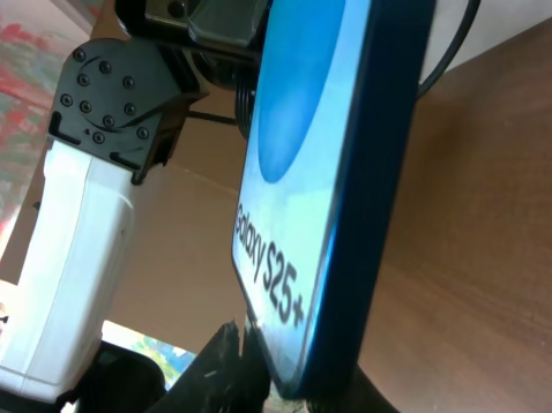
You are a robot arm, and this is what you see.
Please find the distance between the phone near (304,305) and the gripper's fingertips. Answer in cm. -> 5 cm
